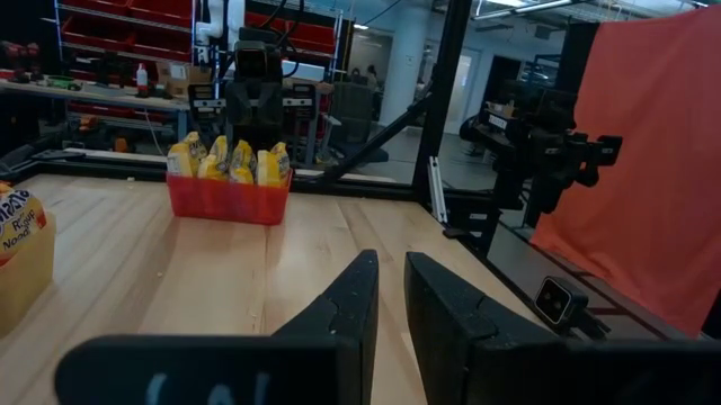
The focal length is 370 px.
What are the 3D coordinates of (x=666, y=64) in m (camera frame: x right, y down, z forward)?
(1.912, -0.892, 2.273)

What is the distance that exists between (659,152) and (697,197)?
35.0 cm

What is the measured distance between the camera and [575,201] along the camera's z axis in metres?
2.858

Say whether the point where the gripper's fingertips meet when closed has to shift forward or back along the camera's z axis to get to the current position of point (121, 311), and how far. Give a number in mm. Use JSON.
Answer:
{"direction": "forward", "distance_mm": 238}

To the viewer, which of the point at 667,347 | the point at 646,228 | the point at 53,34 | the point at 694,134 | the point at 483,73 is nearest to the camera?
the point at 667,347

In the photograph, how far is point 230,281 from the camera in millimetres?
424

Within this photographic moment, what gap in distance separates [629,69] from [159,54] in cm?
416.7

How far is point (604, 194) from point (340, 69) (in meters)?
3.206

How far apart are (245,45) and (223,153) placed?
0.164 metres

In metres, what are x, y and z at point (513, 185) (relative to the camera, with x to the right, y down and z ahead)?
(0.372, -0.052, 0.900)

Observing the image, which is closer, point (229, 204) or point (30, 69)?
point (229, 204)

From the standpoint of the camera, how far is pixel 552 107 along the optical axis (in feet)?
2.250

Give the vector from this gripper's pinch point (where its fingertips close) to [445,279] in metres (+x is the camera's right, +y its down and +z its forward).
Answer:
(0.009, -0.002, -0.026)

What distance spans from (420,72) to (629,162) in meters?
3.185

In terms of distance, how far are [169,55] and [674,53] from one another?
424.7 centimetres

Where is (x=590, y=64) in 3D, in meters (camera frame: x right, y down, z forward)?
(1.687, -1.048, 2.672)

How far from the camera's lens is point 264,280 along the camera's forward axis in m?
0.438

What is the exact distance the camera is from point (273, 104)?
530 mm

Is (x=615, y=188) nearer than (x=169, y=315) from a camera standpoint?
No

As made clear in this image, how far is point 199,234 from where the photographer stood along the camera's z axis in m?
0.522

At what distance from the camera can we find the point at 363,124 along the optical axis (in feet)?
12.787

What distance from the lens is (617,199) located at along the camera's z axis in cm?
256.2

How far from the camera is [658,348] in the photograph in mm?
35

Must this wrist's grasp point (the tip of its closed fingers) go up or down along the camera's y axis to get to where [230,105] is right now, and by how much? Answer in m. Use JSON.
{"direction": "up", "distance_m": 0.166}

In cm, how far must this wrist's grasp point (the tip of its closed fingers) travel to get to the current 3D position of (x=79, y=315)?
36.1

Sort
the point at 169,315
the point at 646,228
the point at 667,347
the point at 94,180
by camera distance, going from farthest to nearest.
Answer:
the point at 646,228 → the point at 94,180 → the point at 169,315 → the point at 667,347

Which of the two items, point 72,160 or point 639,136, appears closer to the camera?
point 72,160
